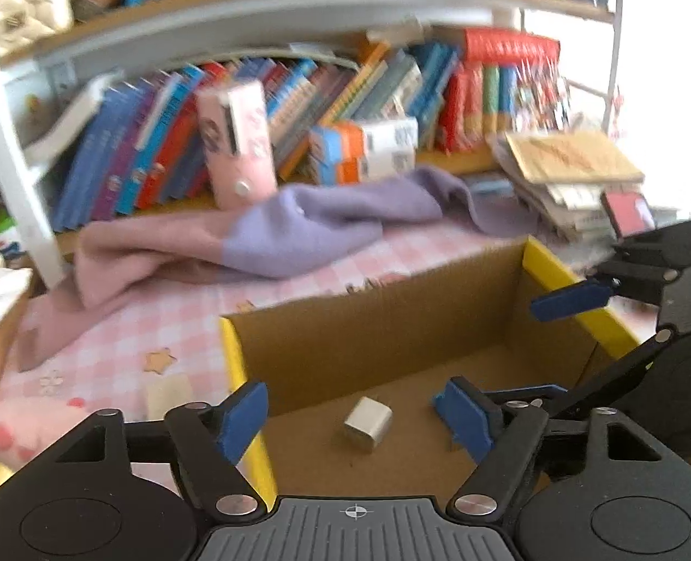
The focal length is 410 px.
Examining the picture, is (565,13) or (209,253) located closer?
(209,253)

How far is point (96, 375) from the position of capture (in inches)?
14.02

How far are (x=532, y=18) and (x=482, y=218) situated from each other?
562 millimetres

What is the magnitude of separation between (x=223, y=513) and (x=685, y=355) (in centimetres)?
15.8

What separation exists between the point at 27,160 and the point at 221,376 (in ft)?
1.267

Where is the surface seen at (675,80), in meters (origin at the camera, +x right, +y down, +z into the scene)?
(0.923, -0.574, 0.759)

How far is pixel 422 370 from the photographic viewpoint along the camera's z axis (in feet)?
1.127

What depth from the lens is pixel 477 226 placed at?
1.729 feet

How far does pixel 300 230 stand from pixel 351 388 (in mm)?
194

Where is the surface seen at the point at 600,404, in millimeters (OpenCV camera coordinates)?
(102, 50, 135)

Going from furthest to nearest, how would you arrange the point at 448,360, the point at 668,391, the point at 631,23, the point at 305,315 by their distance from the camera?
1. the point at 631,23
2. the point at 448,360
3. the point at 305,315
4. the point at 668,391

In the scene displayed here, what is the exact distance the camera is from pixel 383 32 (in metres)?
0.552

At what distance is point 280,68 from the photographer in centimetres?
48.9

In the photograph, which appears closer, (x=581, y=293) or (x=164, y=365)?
(x=581, y=293)

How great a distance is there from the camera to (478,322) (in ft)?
1.075

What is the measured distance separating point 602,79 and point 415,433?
691 millimetres

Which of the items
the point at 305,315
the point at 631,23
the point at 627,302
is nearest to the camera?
the point at 305,315

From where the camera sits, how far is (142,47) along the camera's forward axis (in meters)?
0.540

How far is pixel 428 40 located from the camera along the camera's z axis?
1.945 ft

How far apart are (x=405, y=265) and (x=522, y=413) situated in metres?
0.384

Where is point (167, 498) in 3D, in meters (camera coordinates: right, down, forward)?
(-0.031, 0.037, 0.058)

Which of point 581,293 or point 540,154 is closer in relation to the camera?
point 581,293

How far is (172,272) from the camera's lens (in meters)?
0.456
